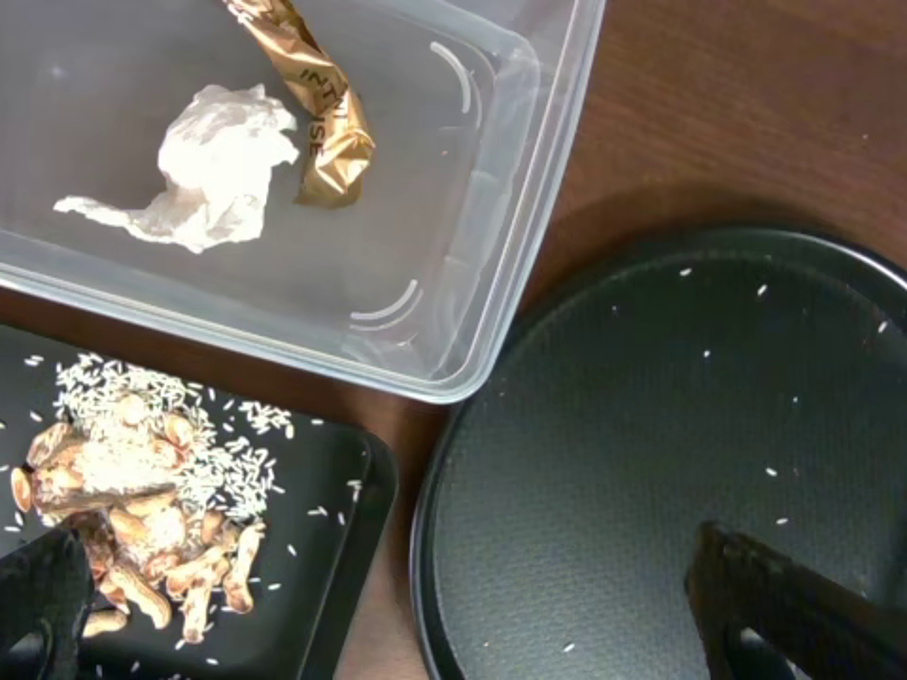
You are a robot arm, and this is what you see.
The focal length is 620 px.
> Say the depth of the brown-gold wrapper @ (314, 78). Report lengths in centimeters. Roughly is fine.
28 cm
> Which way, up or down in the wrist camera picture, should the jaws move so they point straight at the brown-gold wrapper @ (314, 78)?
Up
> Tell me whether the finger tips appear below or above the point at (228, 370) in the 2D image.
Below
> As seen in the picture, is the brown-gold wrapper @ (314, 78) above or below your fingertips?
Above
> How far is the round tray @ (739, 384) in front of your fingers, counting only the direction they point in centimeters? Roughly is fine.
24 cm
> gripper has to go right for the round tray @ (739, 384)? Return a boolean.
True
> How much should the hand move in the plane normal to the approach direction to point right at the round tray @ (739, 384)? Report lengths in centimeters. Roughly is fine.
Right 20 cm, then down 11 cm
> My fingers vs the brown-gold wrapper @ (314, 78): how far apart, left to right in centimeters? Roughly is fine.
Left 4 cm
